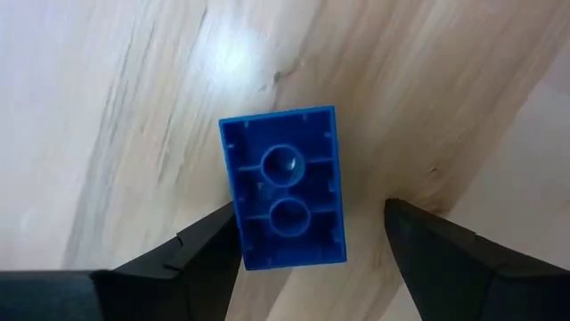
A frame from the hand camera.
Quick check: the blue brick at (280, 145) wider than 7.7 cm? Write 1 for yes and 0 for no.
0
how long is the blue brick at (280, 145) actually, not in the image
around 4.6 cm
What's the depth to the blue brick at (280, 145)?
around 8.0 cm
